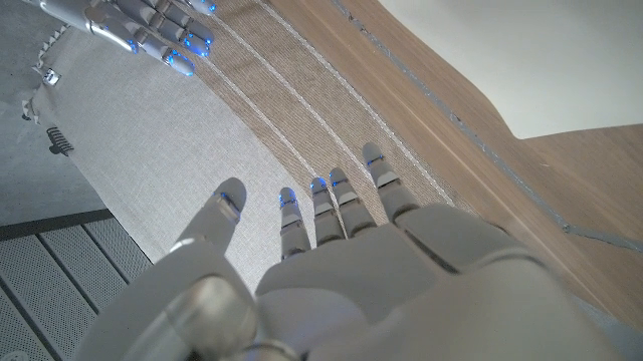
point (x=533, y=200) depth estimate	296 mm
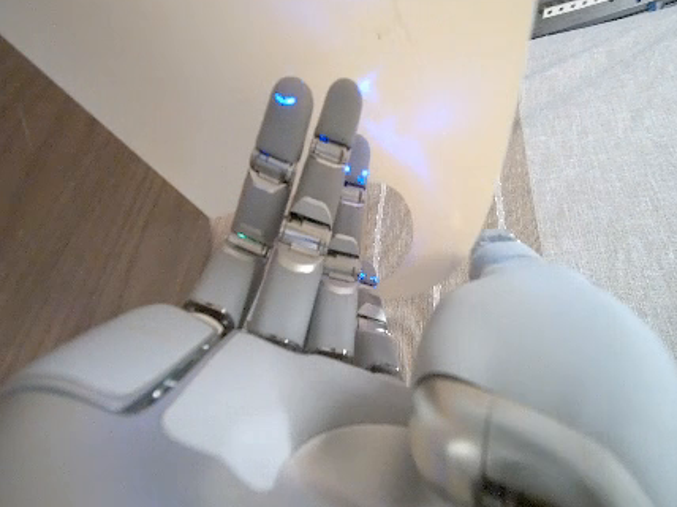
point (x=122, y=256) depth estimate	208 mm
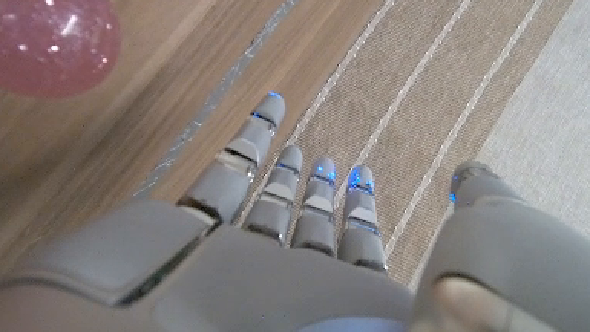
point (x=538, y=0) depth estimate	600 mm
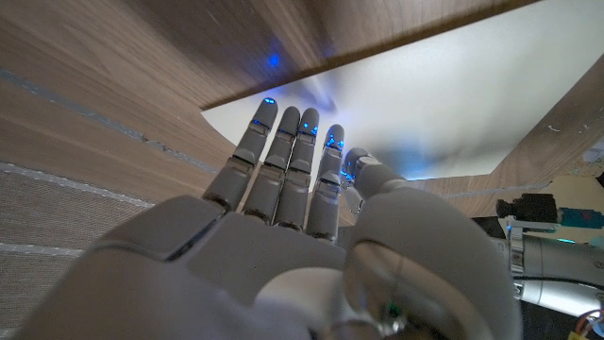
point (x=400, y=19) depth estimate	128 mm
